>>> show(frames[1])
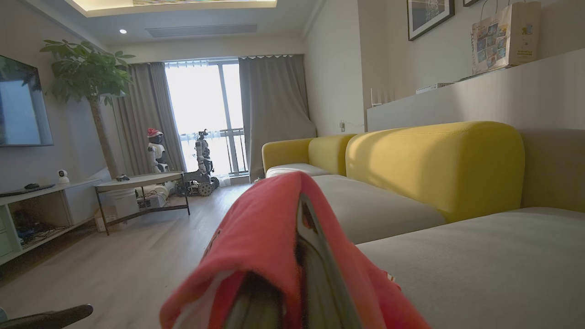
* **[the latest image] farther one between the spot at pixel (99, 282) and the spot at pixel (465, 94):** The spot at pixel (99, 282).
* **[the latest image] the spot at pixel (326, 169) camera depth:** 2.28 meters.
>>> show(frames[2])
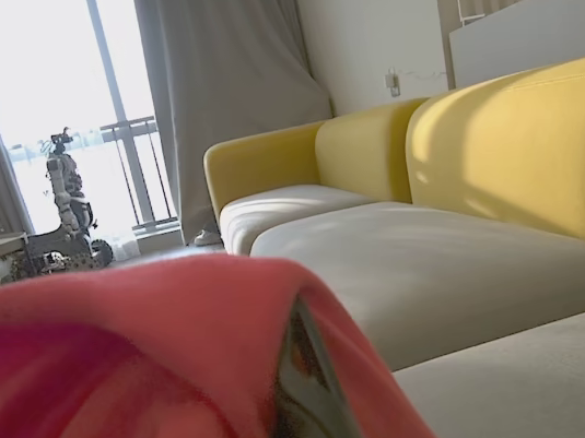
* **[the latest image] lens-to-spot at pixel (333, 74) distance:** 3.48 meters.
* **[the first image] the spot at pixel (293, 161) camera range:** 3.02 meters.
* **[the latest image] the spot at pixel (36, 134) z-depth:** 3.70 meters.
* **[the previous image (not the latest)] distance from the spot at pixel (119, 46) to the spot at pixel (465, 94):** 4.38 meters.
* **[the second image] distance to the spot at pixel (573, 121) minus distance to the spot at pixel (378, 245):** -0.16 meters.
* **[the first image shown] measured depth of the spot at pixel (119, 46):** 3.37 meters.
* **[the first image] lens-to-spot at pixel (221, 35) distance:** 3.62 meters.
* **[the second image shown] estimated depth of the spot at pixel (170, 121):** 3.65 meters.
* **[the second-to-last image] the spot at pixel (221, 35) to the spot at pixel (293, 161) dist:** 2.41 meters.
